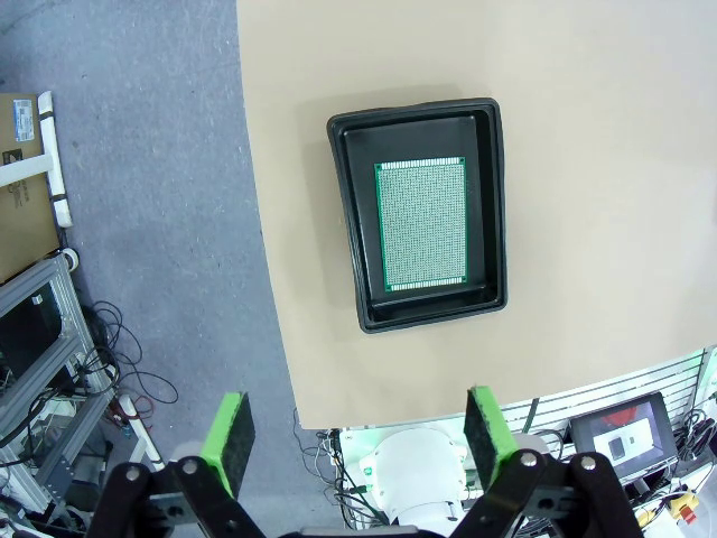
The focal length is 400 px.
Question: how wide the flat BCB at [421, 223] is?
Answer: 7.8cm

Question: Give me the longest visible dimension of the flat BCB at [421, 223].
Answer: 11.7cm

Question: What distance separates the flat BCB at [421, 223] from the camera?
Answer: 35.5cm

